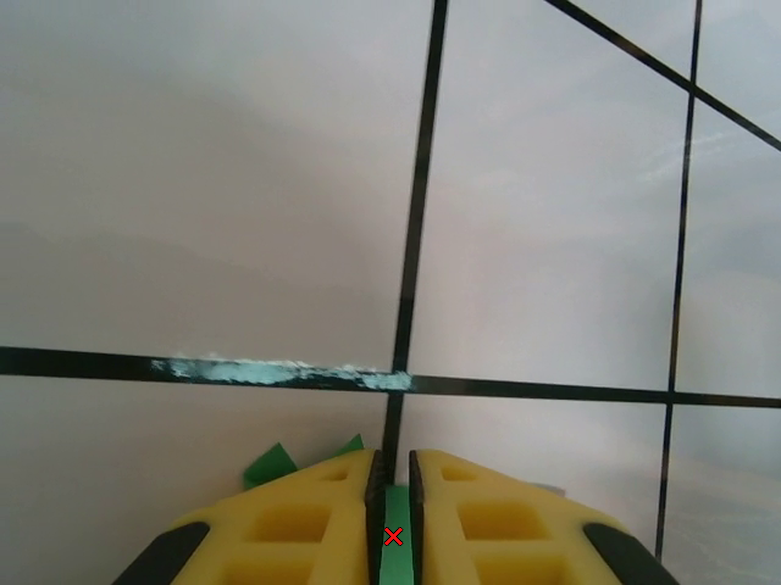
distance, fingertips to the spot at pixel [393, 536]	0.6 inches
